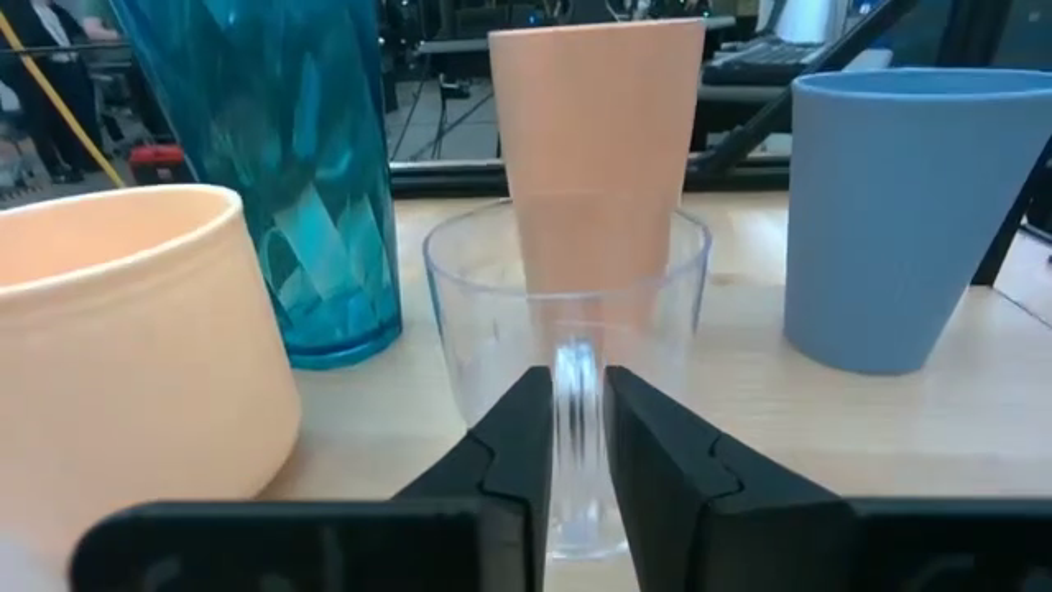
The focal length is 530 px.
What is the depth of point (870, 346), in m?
0.209
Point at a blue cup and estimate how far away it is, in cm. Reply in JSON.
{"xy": [918, 140], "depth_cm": 16.3}
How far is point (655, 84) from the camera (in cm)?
17.2
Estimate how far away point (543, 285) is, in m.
0.206
